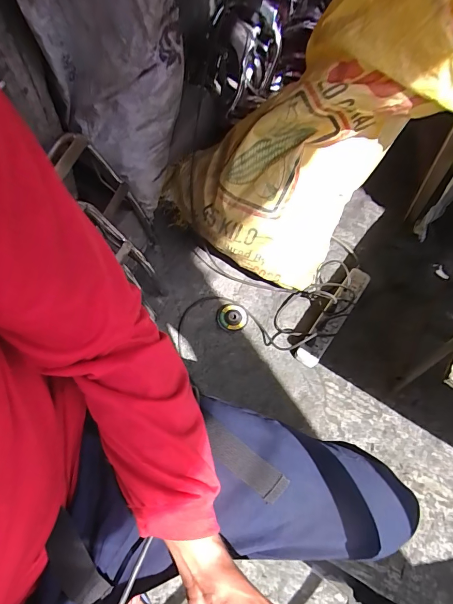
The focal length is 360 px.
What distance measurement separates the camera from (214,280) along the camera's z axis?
3.636 feet

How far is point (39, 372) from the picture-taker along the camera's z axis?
0.307 metres

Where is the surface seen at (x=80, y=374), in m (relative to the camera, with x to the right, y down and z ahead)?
(-0.128, 0.066, 0.302)

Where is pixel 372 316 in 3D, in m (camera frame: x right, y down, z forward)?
(0.426, 0.058, 1.088)

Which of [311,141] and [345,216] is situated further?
[345,216]

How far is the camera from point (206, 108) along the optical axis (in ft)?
4.692

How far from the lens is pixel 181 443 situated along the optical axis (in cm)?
30.3

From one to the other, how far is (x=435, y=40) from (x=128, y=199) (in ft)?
2.253

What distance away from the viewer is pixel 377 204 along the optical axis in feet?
4.248

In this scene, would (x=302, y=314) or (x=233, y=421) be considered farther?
(x=302, y=314)

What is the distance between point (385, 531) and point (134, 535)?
0.260m

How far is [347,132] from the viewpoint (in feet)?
3.077

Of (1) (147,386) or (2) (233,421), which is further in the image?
(2) (233,421)

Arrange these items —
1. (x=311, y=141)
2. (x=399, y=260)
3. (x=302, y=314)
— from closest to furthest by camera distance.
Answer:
1. (x=311, y=141)
2. (x=302, y=314)
3. (x=399, y=260)

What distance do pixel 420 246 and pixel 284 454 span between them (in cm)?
108.4

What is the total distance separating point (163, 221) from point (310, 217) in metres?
0.441

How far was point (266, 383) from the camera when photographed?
0.956 m

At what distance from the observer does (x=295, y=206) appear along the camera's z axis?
3.209 ft

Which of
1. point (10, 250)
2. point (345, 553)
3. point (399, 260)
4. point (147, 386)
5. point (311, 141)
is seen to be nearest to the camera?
point (10, 250)

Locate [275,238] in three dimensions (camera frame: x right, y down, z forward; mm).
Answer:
(120, -144, 968)

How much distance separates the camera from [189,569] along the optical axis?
0.276 m

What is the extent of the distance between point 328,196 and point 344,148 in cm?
10.8

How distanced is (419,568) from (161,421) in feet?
2.769
